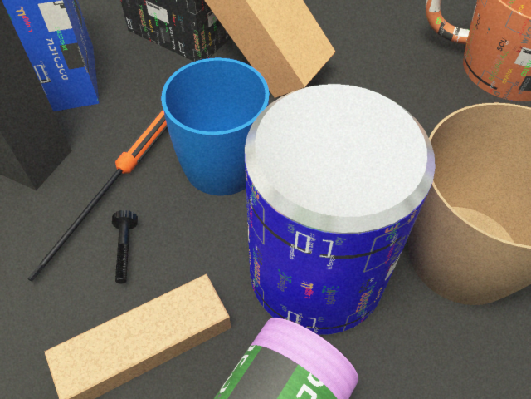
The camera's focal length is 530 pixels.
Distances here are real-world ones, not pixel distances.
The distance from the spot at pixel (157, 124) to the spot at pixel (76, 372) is 161 mm.
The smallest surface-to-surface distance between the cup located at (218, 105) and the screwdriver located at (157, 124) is 20 mm.
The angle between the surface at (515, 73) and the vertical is 7°.
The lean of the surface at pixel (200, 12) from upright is 0°.
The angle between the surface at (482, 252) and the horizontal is 88°.
